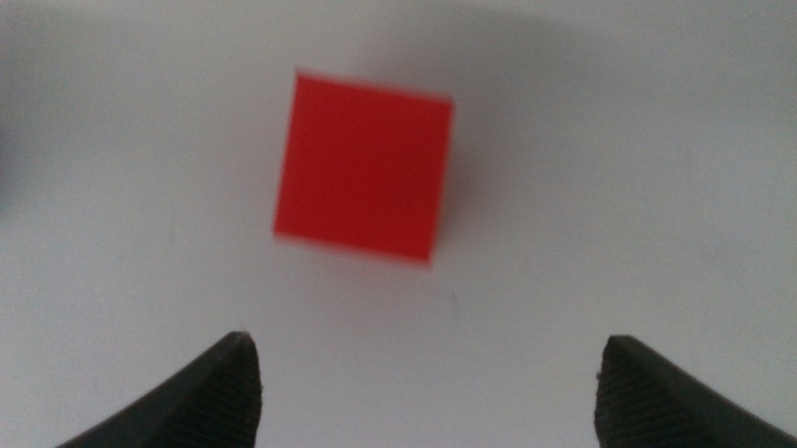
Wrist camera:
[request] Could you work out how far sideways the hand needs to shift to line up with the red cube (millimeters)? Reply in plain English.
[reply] 17 millimetres to the left or so.
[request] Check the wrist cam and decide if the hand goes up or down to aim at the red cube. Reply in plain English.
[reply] I'd say up.
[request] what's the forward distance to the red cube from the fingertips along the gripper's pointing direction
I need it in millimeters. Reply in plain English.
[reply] Around 69 millimetres to go.
